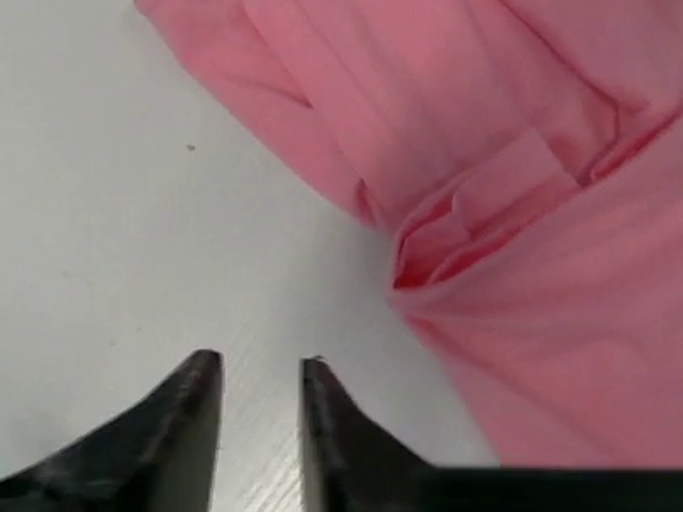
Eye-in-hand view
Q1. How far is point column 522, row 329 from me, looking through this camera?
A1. Looks like 314 millimetres.

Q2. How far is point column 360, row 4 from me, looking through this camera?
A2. Looks like 334 millimetres.

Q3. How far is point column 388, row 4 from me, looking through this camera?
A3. Looks like 334 millimetres.

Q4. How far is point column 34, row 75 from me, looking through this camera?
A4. Looks like 345 millimetres.

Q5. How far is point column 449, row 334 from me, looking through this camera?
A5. Looks like 307 millimetres.

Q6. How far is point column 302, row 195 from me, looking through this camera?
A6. Looks like 331 millimetres.

